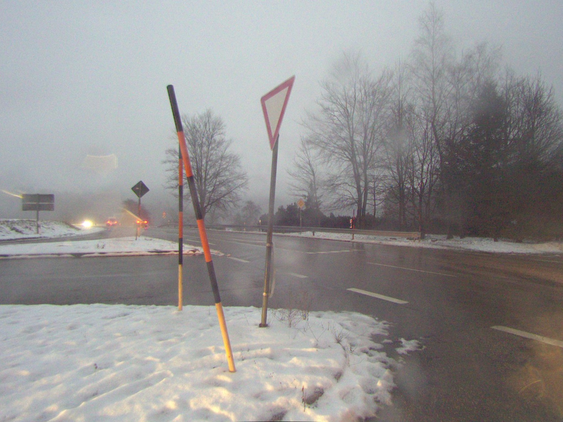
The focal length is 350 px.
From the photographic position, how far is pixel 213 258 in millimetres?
10991

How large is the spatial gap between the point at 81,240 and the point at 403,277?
11344 mm

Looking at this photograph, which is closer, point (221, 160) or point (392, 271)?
point (392, 271)

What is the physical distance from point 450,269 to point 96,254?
10.9 m

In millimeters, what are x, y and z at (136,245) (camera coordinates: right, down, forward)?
(-5201, 1198, 12370)

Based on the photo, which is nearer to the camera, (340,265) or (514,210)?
(340,265)

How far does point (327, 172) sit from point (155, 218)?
41.3 meters

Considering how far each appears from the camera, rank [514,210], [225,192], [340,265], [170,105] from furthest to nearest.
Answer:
1. [225,192]
2. [514,210]
3. [340,265]
4. [170,105]

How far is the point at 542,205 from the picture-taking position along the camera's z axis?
24.1 metres

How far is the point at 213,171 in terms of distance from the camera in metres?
43.8

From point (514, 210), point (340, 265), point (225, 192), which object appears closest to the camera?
point (340, 265)

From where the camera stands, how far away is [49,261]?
9.25 meters

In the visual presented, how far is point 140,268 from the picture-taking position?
28.8ft

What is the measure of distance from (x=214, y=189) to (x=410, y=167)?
92.2ft

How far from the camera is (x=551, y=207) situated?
2390 centimetres

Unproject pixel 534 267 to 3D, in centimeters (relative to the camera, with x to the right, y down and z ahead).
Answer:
(754, 162, 1035)

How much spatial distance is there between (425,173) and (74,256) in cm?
2142

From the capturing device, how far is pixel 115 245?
12.1 meters

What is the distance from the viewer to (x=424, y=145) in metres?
21.8

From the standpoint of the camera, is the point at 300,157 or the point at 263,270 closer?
the point at 263,270

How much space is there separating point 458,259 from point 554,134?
59.9ft

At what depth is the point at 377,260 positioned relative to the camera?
446 inches

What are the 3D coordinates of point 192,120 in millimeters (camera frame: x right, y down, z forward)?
(-655, -645, 2552)
